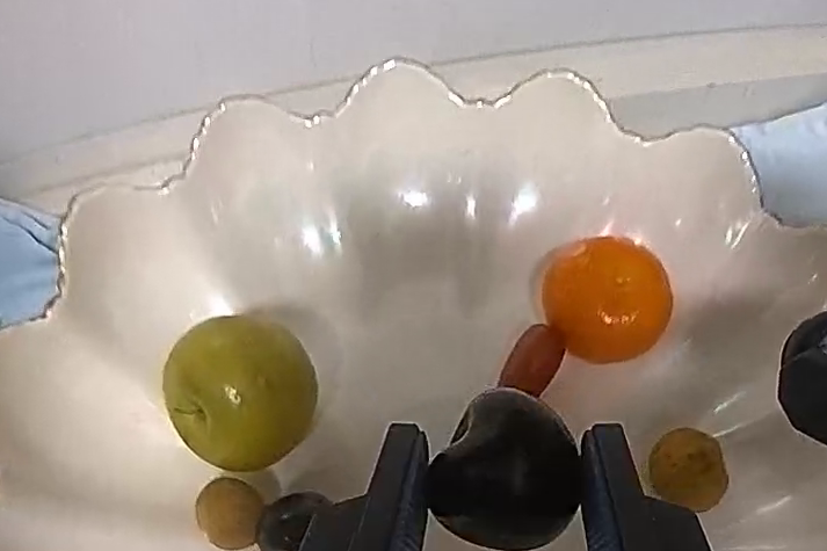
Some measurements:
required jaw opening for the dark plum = 2.5 cm.
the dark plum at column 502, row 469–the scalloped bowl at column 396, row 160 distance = 16.5 cm.
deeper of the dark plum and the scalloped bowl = The scalloped bowl.
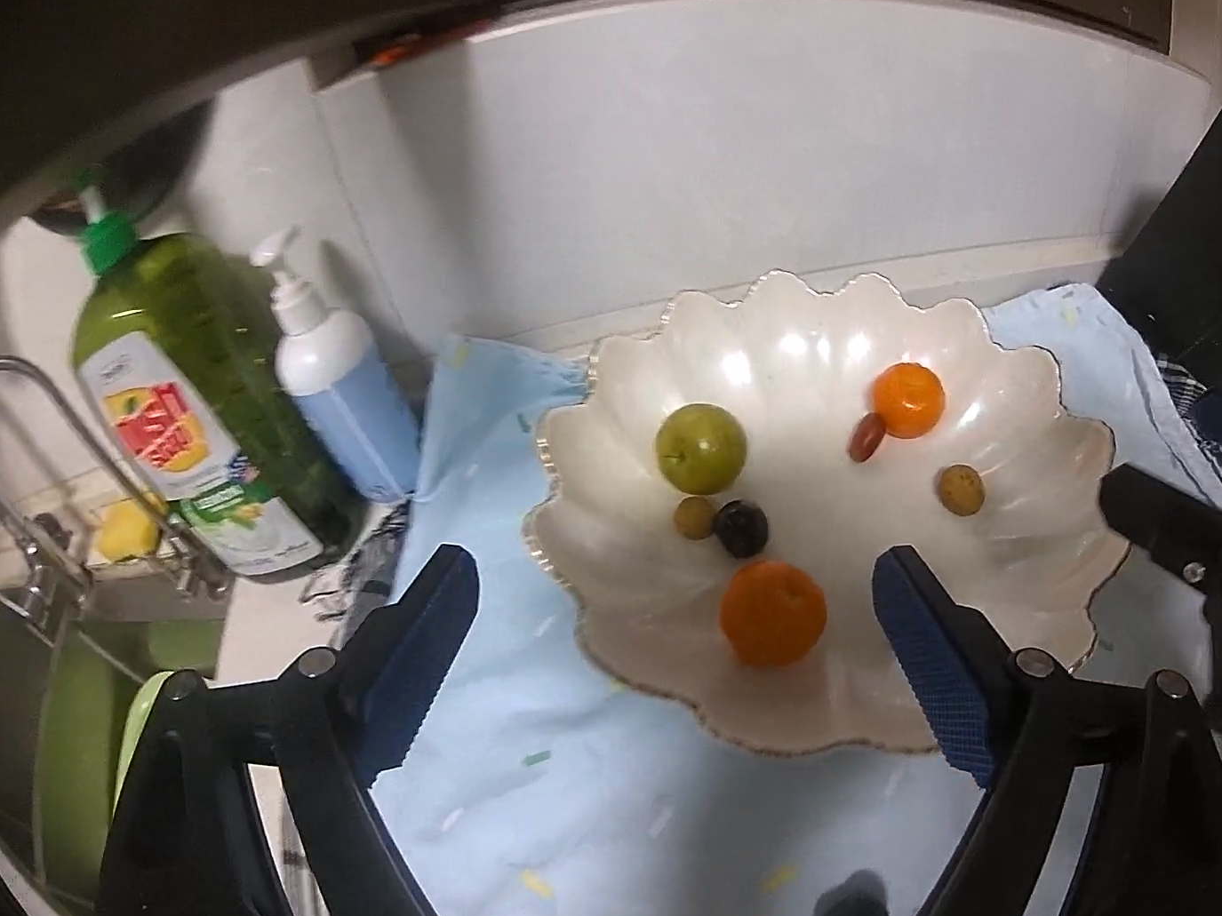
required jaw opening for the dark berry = 2.9 cm.
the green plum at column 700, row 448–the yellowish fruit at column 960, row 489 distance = 13.7 cm.
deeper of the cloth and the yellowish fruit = The yellowish fruit.
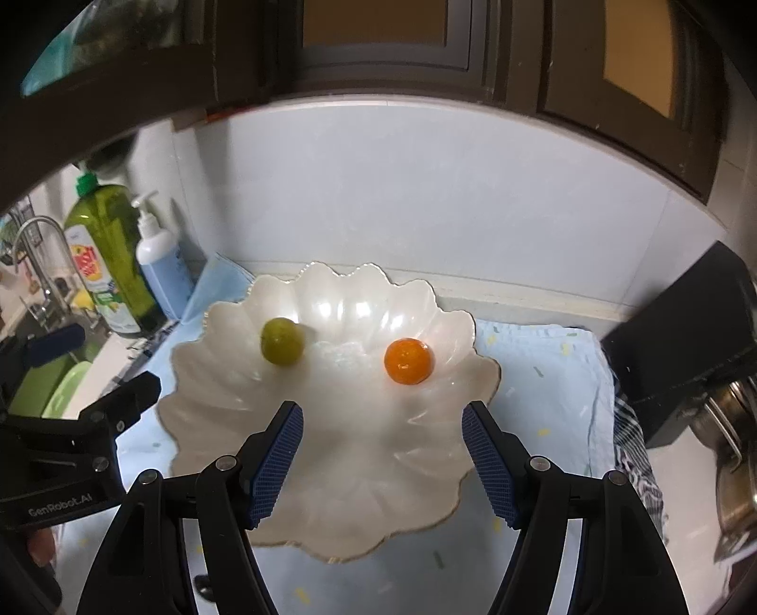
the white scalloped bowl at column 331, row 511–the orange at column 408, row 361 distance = 14.5 cm.
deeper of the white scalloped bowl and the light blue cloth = The light blue cloth.
